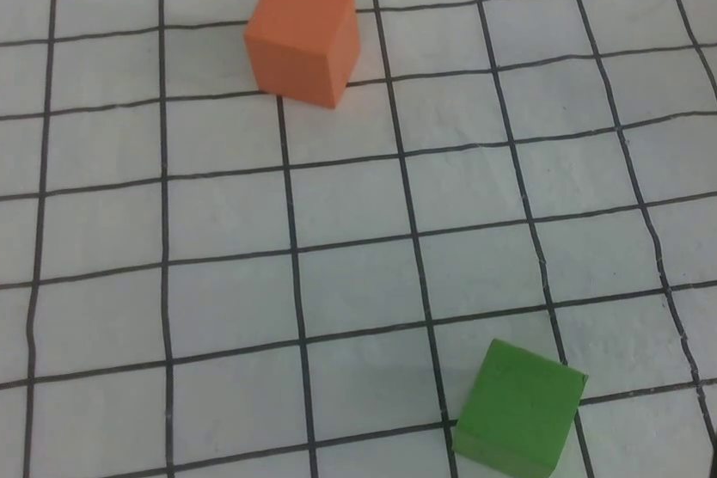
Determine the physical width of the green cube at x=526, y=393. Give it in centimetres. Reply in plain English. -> The green cube at x=526, y=393 has a width of 3 cm.
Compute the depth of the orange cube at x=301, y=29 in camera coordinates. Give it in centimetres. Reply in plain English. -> Along the camera's viewing axis, the orange cube at x=301, y=29 is 31 cm out.
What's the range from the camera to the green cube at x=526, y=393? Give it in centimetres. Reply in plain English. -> In this image, the depth of the green cube at x=526, y=393 is roughly 25 cm.
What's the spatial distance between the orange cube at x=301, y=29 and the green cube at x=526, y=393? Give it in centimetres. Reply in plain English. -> Straight-line distance, the orange cube at x=301, y=29 to the green cube at x=526, y=393: 17 cm.
